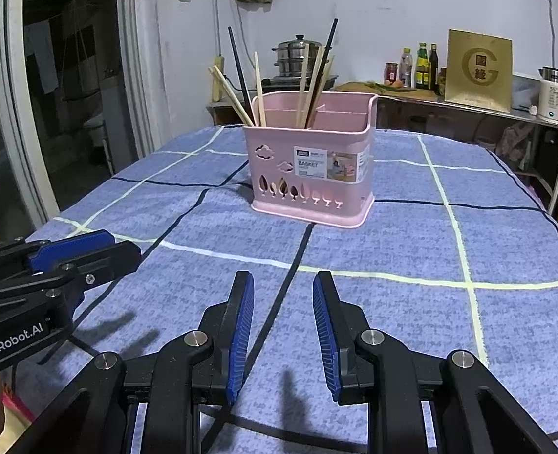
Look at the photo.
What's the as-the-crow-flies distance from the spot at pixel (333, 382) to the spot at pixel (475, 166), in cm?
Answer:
Around 54.9cm.
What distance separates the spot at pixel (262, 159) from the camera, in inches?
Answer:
About 13.7in.
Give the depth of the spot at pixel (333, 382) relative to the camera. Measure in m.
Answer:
Roughly 0.074m.
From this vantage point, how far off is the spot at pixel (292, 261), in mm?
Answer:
Somewhere near 292mm.
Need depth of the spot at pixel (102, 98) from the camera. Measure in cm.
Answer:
The spot at pixel (102, 98) sits about 167.1cm away.
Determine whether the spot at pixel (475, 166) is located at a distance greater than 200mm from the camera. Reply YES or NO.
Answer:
YES
